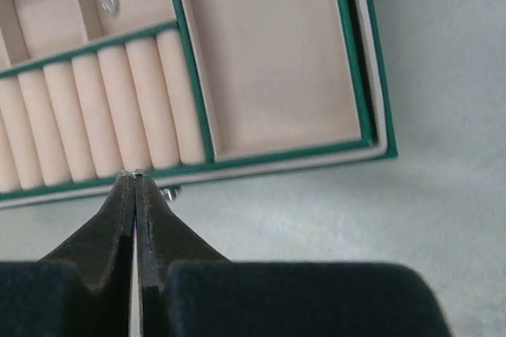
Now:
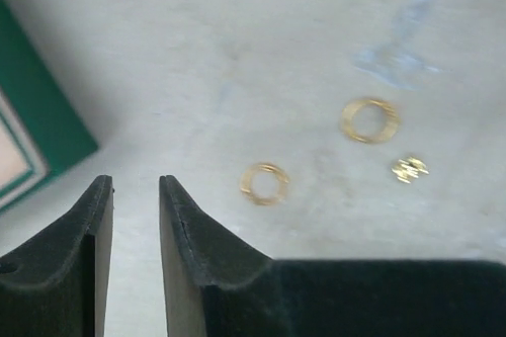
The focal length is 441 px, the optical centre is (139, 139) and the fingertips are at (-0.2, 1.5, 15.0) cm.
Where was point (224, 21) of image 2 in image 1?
out of view
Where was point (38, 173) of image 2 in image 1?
[379, 147]
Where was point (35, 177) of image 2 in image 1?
[369, 151]
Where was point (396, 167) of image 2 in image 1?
out of view
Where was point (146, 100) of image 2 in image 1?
[463, 100]
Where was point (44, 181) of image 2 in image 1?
[376, 158]
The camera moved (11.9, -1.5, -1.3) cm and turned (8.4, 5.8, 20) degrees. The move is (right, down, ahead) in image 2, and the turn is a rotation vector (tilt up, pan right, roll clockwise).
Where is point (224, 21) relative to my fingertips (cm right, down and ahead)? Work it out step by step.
Match in image 1: out of view, so can't triangulate
Depth by eye ≈ 22.5 cm
Right of the camera = (x − centre x) × depth / focal length = (224 − 139) × 22.5 / 441 = 4.3 cm
Down from the camera = (y − centre y) × depth / focal length = (21 − 139) × 22.5 / 441 = -6.0 cm
Offset = (right, down, depth) − fingertips = (4.3, -6.0, 22.5) − (-0.2, 1.5, 15.0) = (4.5, -7.5, 7.5) cm
Between the fingers? no
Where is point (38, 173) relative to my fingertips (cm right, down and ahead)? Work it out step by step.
Match in image 1: (379, 147)
Lens distortion: small
With the camera's turn undone = (379, 147) rotated by (-8.4, -5.8, -20) degrees = (325, 137)
Parallax in x = 325 − 38 = 287 px
Pixels from centre = 325 − 139 = 186 px
Depth = (focal length × move right − pixels from centre × move ahead) / parallax = (441 × 11.9 − 186 × (-1.3)) / 287 = (5247.9 − (-241.8)) / 287 = 5489.7 / 287 = 19.1 cm
Right of the camera = (x − centre x) × depth / focal length = (38 − 139) × 19.1 / 441 = -4.4 cm
Down from the camera = (y − centre y) × depth / focal length = (173 − 139) × 19.1 / 441 = 1.5 cm
Offset = (right, down, depth) − fingertips = (-4.4, 1.5, 19.1) − (-0.2, 1.5, 15.0) = (-4.2, 0.0, 4.1) cm
Between the fingers? no
